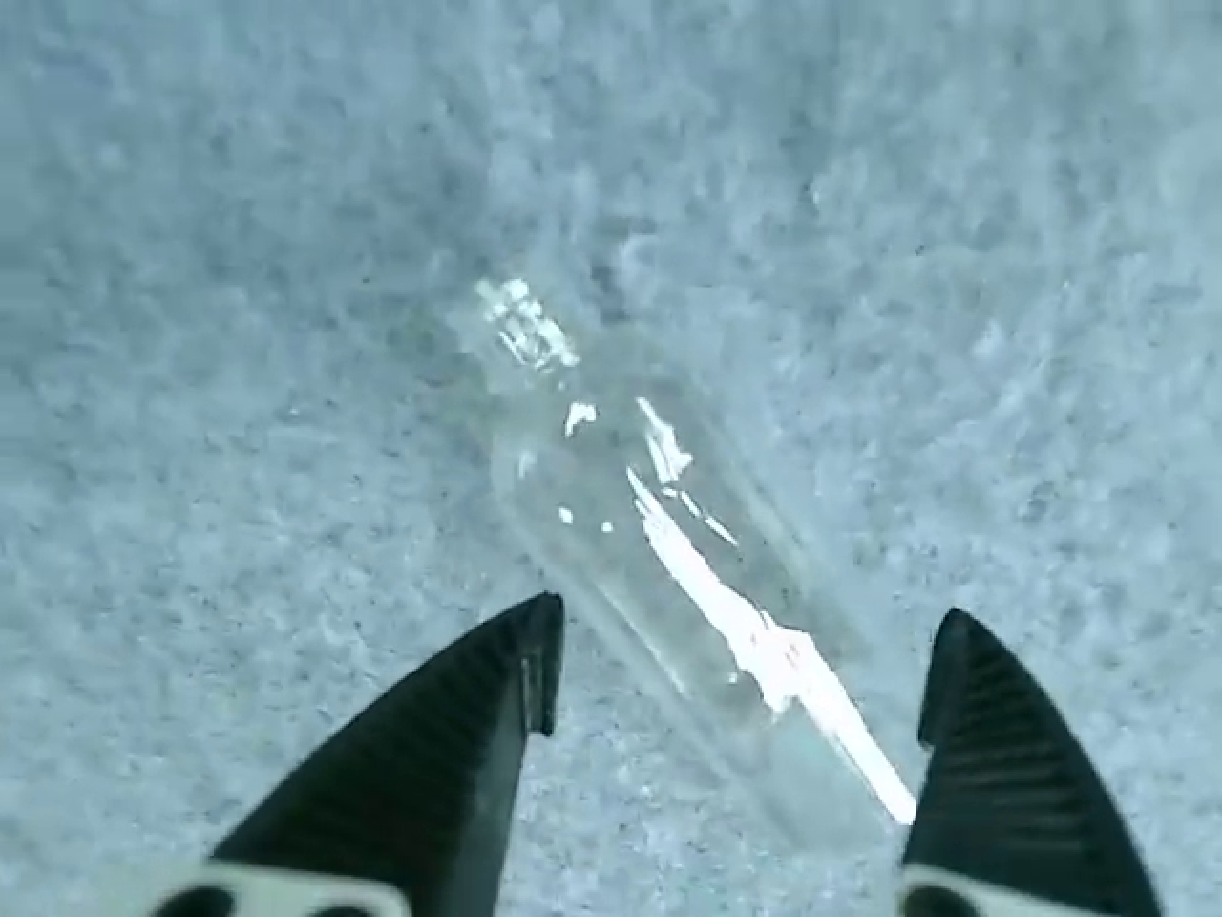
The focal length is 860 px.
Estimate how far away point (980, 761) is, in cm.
9.1
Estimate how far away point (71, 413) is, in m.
0.15
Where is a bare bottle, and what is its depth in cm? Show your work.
Pixel: (669, 554)
Edge pixels: (593, 628), (766, 500)
Apparent size = sqrt((766 - 593)^2 + (628 - 500)^2) = 215 px
Actual size: about 4.4 cm
Depth = focal length * actual size / apparent size = 860 * 4.4 / 215 = 17.6 cm
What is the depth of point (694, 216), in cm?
13.7
